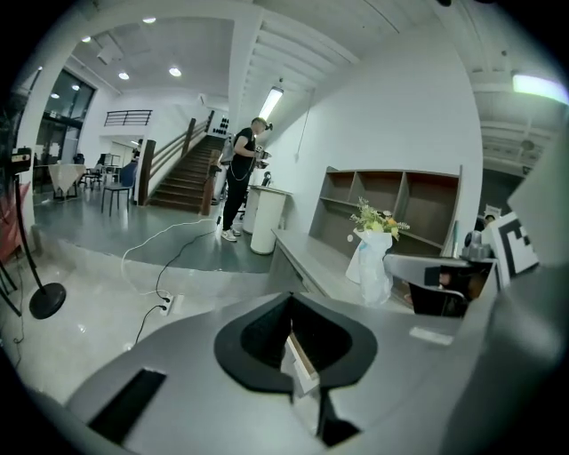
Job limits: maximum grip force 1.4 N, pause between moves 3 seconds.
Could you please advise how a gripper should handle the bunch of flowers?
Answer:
Hold it gently around the wrapped lower part and keep it upright, so the blooms aren't crushed.
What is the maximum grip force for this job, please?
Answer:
The maximum grip force is 1.4 N.
distance camera the surface at column 289, row 242
A rough figure will do.
Answer:
0.9 meters
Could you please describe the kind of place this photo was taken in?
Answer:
It is a spacious indoor room with white walls, ceiling lights and a staircase in the background.
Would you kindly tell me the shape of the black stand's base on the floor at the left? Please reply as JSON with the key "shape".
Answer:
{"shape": "round"}
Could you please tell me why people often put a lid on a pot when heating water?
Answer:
A lid keeps heat and steam in, so the water boils sooner and less energy is used.
